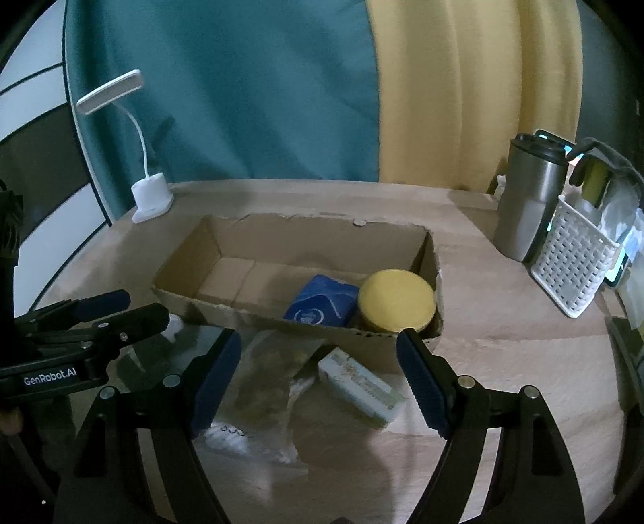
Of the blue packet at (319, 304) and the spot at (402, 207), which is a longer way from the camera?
The spot at (402, 207)
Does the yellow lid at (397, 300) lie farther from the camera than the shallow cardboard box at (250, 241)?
No
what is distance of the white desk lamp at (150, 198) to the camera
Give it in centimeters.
45.7 cm
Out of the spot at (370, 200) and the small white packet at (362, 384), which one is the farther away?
The spot at (370, 200)
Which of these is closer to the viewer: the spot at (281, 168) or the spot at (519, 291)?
The spot at (519, 291)
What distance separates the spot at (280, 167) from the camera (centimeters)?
51.3 cm
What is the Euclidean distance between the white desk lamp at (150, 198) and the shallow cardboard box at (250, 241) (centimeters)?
36.6 cm
